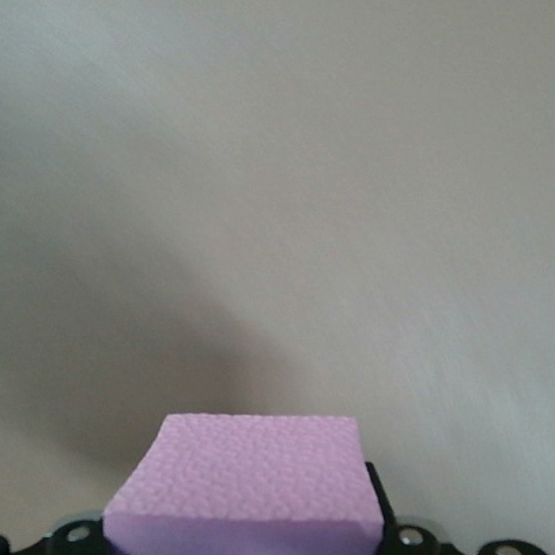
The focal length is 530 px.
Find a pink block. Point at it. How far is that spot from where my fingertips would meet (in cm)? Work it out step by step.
Where the fingertips would meet: at (258, 503), depth ~ 16.4 cm
Pink block: at (246, 521), depth ~ 10.7 cm
Ahead = object depth - fingertip depth = 10.7 - 16.4 = -5.7 cm
Right of the fingertips ~ 0.1 cm
Down from the fingertips ~ -1.8 cm
Total distance = sqrt(ahead**2 + right**2 + down**2) = sqrt((-5.7)**2 + 0.1**2 + (-1.8)**2) = 6.0 cm
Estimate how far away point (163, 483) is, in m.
0.119
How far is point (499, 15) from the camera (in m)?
0.217
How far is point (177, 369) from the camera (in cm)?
22.3
